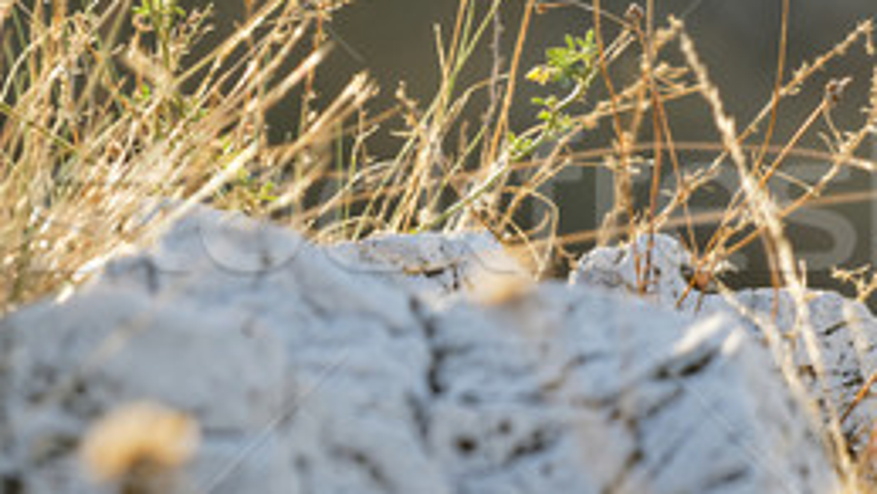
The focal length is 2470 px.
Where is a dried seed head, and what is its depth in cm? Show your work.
Pixel: (140, 441)
Edge pixels: (82, 455), (198, 428)
Size in the image = sqrt((198 - 82)^2 + (455 - 428)^2) = 119 px
Actual size ≈ 3.3 cm
Distance = focal length * actual size / size in the image = 2470 * 3.3 / 119 = 68.5 cm
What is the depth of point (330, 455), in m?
0.758
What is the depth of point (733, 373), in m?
0.780
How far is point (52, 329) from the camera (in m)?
0.743
